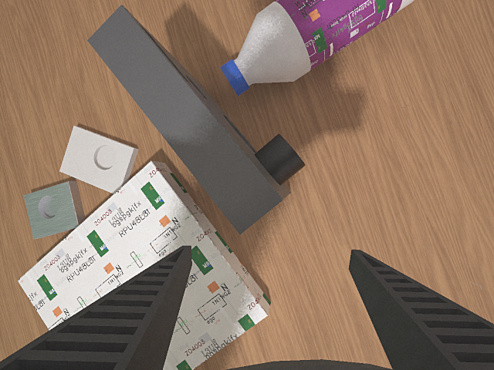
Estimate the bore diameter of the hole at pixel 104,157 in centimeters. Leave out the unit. 2.8
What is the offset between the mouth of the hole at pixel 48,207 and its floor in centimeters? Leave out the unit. 0.6
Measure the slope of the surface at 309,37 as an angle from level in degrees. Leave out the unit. 37
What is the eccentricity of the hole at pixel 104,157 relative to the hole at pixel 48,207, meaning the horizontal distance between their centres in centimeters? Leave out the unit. 9.0
